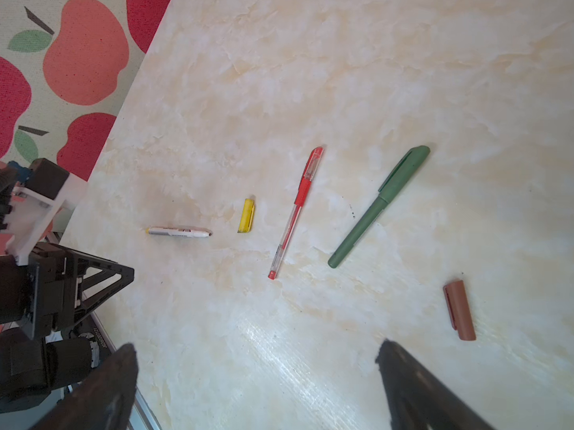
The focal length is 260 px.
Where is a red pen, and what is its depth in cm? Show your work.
Position in the image: (296, 212)
Edges: (269, 278), (319, 146)
Apparent size = √((319 − 269)² + (278 − 146)²) = 141 px
True size ≈ 15.3 cm
Distance = focal length × true size ÷ apparent size = 260 × 15.3 ÷ 141 = 28.2 cm
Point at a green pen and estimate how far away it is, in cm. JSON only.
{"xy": [377, 208], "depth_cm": 25.8}
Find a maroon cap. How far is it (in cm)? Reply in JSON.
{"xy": [459, 310], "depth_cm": 21.2}
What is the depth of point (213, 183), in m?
0.380
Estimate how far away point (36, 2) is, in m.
0.443
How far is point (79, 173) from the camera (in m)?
0.603
